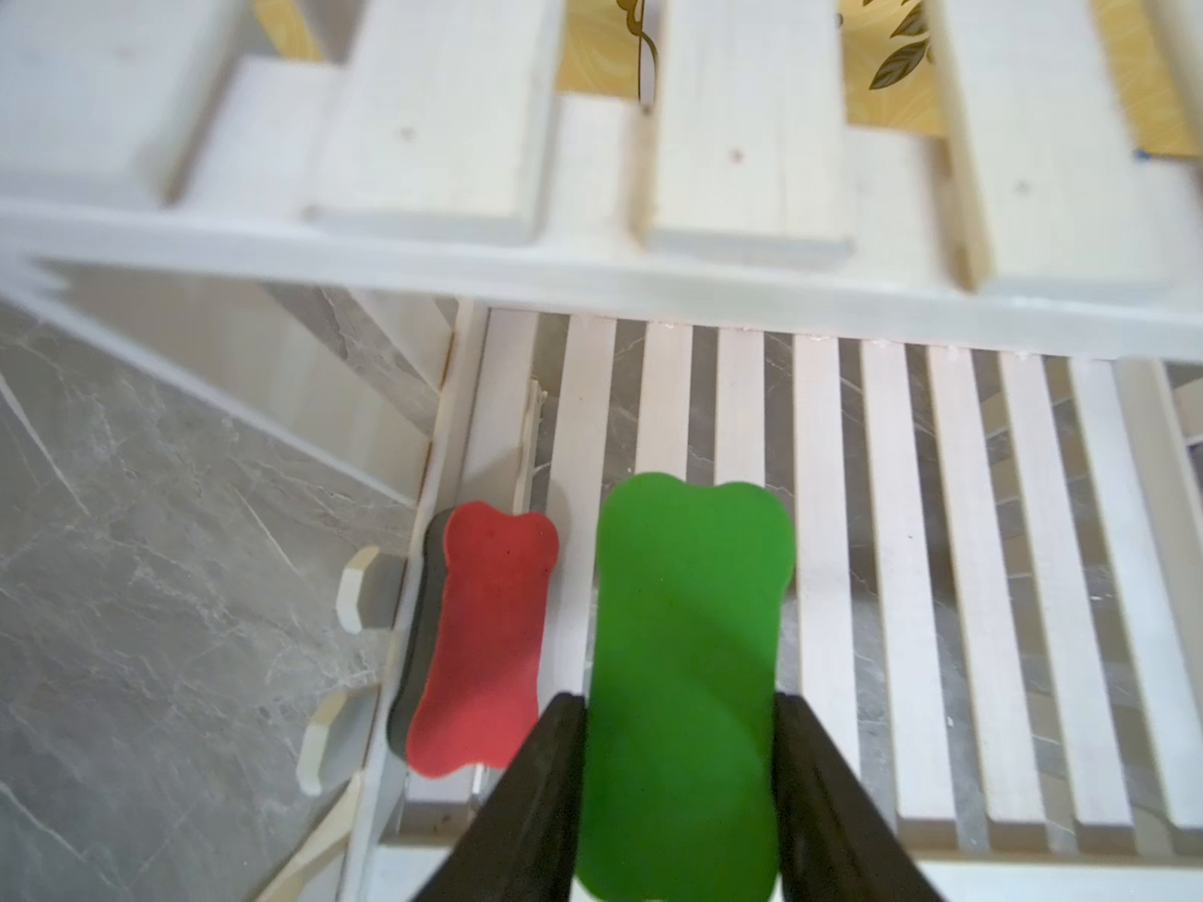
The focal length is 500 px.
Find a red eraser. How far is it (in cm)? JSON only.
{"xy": [484, 639], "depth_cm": 14.9}
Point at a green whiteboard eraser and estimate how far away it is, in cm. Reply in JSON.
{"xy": [686, 625], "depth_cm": 9.1}
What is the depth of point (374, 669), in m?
0.281
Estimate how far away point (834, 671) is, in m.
0.171
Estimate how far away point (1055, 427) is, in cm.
21.0
